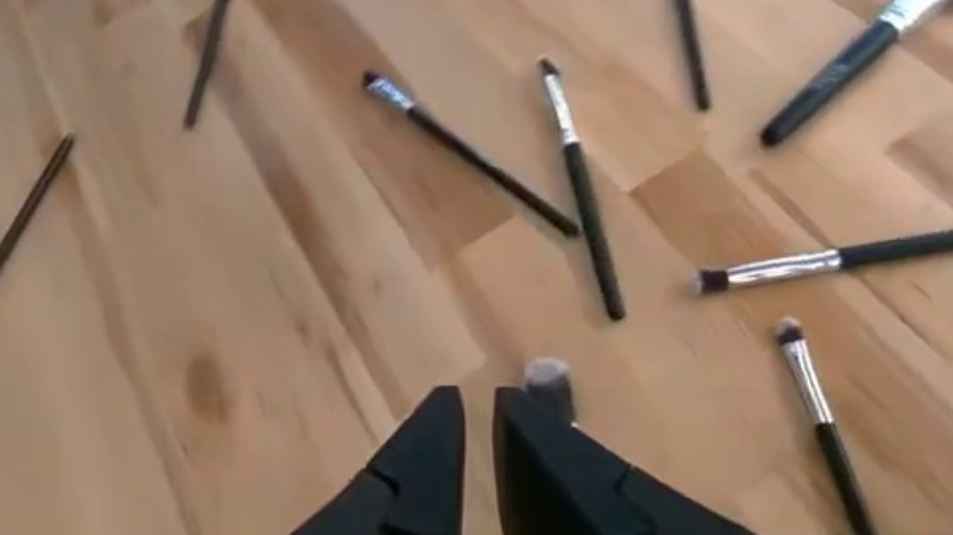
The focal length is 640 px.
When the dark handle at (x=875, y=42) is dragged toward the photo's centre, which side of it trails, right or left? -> Right.
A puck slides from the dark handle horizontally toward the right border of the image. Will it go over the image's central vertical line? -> No.
